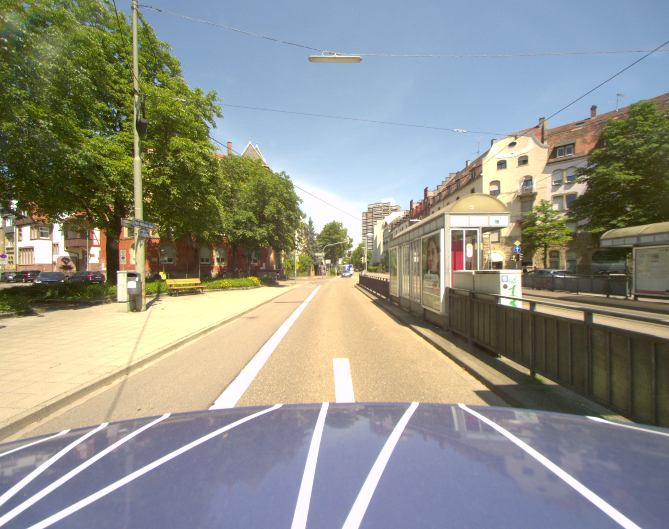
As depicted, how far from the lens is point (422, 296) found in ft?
22.7

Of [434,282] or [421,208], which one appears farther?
[421,208]

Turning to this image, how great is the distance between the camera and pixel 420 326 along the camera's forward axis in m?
7.01

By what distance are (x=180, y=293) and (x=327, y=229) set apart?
163 feet

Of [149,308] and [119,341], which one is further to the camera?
[149,308]

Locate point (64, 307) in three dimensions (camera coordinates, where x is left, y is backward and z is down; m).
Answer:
(10.31, -9.72, 1.63)

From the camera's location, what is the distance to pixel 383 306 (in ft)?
35.8

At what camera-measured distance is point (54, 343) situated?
5.28m

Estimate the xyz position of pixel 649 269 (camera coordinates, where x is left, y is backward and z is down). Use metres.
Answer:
(-11.90, -10.41, 0.19)

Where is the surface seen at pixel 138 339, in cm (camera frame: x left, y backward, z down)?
(449, -589, 171)

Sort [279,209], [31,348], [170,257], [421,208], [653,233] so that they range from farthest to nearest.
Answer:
[421,208] > [170,257] > [279,209] > [653,233] > [31,348]

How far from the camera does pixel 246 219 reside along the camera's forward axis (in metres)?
20.0

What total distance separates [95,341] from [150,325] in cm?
160

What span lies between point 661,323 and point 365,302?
924cm

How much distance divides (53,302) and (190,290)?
16.6 feet

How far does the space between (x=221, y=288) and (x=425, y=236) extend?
530 inches

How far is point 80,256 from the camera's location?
135 feet

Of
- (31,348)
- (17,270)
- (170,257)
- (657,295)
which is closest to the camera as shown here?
(31,348)

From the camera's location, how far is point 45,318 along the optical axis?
752 cm

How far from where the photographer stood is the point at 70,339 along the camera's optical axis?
5.65m

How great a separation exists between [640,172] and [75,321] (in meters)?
32.0

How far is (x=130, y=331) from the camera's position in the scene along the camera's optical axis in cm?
648

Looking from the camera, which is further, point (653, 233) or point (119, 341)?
point (653, 233)
